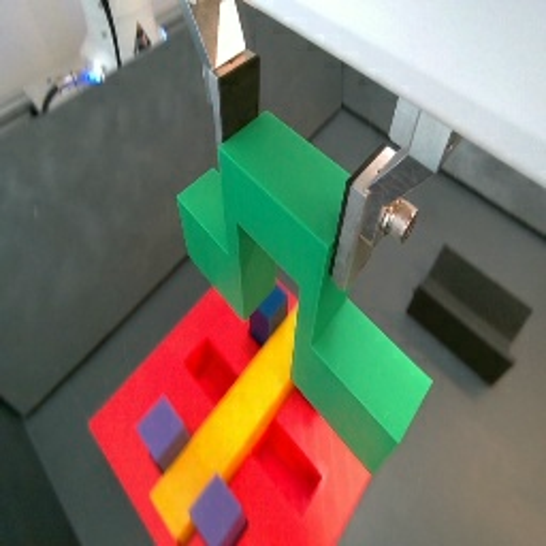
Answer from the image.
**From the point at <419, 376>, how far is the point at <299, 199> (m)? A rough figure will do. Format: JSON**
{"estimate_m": 0.10}

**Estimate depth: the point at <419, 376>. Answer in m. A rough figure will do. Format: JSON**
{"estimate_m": 0.17}

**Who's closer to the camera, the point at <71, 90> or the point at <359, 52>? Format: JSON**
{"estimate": "point at <359, 52>"}

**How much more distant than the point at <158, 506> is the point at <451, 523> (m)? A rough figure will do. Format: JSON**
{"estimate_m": 0.06}

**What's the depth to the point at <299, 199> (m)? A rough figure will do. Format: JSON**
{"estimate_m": 0.15}

